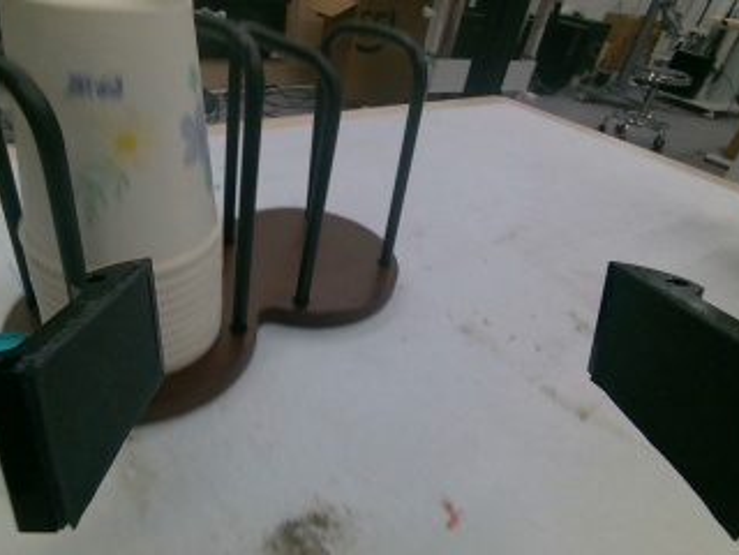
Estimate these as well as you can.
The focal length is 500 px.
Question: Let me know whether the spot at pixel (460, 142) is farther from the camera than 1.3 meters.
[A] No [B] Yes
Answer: [A]

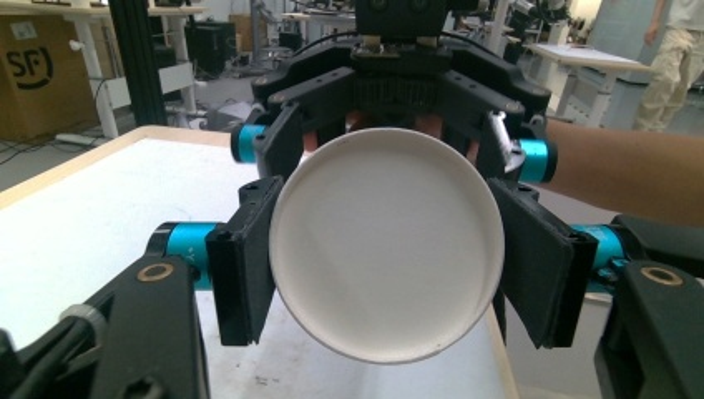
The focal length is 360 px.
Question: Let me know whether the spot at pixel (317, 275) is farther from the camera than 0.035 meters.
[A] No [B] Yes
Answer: [B]

